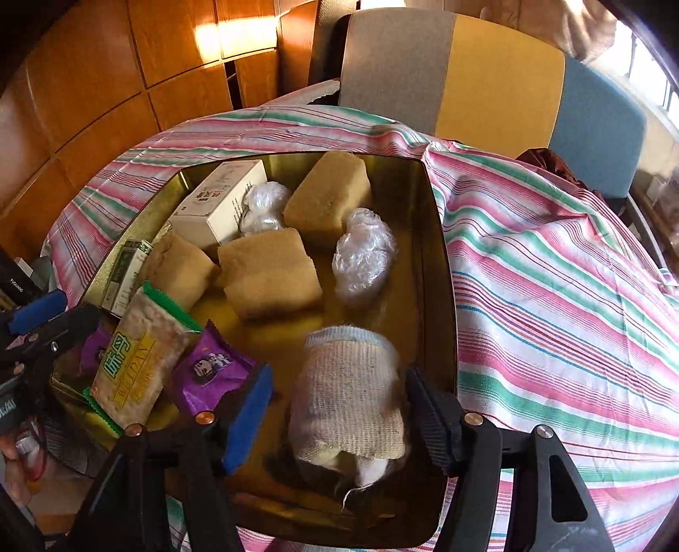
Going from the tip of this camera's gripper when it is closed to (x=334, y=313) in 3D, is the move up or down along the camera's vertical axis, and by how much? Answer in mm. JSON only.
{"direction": "up", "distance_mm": 25}

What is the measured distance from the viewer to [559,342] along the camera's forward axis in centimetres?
16.5

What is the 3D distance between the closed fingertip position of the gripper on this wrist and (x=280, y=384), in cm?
5.2

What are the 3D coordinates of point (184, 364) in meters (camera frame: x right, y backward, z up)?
(-0.084, -0.122, -0.037)

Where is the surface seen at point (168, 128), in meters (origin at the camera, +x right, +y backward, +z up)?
(-0.630, -0.661, 0.628)

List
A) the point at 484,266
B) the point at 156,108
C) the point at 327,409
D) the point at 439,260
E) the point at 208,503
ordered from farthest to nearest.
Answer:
the point at 156,108 > the point at 484,266 > the point at 439,260 > the point at 327,409 > the point at 208,503

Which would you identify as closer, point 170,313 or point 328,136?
point 170,313

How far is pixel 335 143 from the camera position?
1.105 ft

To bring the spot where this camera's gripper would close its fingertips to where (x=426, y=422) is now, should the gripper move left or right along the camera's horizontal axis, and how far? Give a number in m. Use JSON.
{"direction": "right", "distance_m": 0.032}

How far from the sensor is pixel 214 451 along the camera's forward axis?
0.203 ft

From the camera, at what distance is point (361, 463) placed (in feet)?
0.30

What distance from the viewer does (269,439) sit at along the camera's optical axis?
0.14 m

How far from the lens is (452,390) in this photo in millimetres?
103

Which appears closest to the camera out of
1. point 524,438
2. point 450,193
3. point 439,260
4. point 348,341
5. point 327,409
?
point 524,438

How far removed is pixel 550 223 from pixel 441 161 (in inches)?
6.55

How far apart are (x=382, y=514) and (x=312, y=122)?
1.691 ft

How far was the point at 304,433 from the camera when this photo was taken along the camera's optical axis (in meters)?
0.10

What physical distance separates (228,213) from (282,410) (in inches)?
6.24

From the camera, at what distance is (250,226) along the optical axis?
0.21 metres

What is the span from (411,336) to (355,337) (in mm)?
60

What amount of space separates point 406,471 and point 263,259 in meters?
0.16

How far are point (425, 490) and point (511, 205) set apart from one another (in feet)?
1.03

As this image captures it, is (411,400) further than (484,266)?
No

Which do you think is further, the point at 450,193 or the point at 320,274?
the point at 450,193

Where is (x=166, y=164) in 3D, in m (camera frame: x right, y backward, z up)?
(-0.327, -0.372, 0.254)

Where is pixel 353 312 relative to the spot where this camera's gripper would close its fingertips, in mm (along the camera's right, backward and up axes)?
(10, -57, 26)

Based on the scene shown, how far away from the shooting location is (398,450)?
3.65 inches
